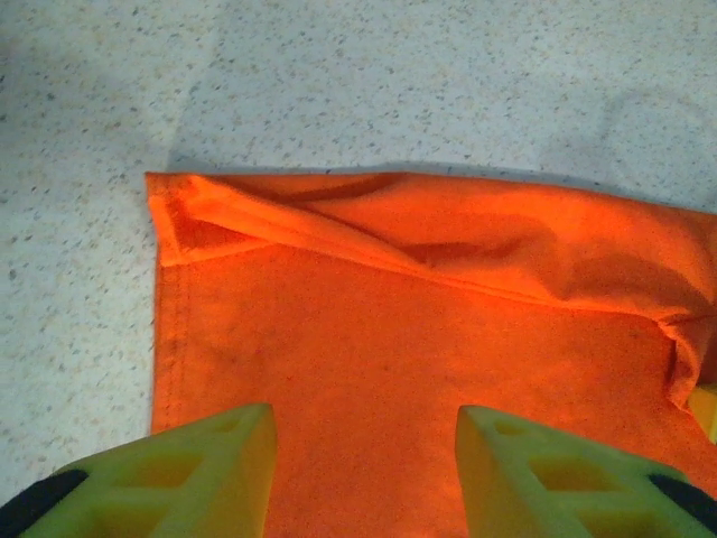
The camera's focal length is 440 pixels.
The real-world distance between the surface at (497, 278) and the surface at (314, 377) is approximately 13.5cm.
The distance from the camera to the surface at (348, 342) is 26.9cm.
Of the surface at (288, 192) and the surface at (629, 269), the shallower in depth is the surface at (288, 192).
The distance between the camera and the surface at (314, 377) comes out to 26.0cm.
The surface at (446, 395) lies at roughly 27.8cm from the camera.
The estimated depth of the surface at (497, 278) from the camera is 28.7cm.
